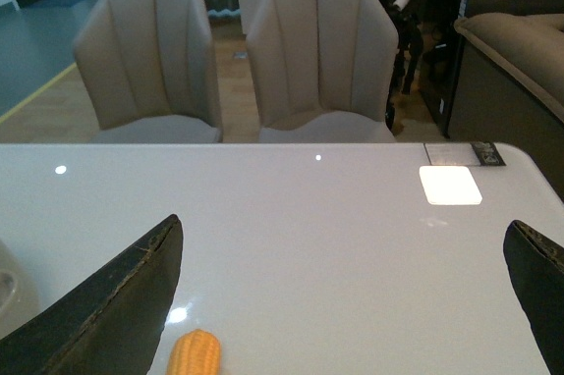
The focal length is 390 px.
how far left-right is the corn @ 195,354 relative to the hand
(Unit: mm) left: 116
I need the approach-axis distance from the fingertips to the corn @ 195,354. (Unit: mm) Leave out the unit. 138
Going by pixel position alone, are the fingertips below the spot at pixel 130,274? no
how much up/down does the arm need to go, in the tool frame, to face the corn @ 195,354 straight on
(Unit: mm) down: 282
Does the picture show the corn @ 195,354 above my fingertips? no
